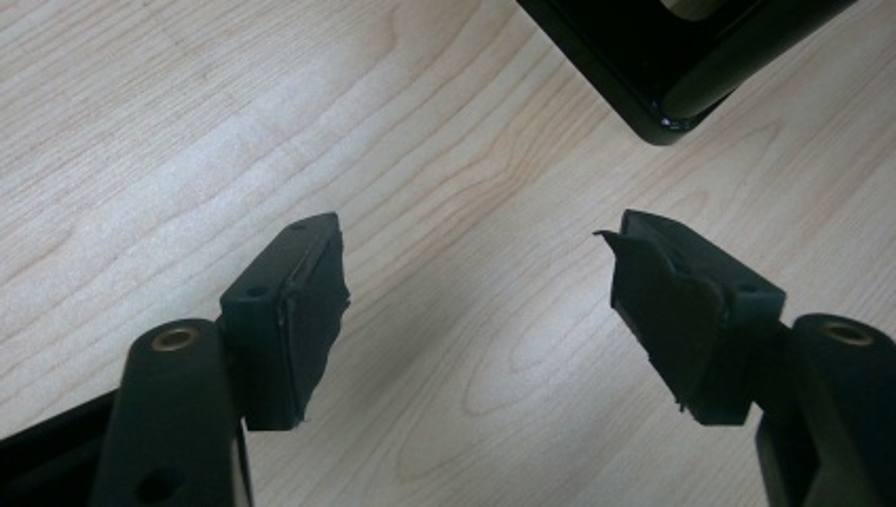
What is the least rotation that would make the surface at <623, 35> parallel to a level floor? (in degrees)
2 degrees
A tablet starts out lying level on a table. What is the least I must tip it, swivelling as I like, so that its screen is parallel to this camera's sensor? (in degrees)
12 degrees
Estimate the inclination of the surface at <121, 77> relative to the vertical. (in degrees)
90 degrees
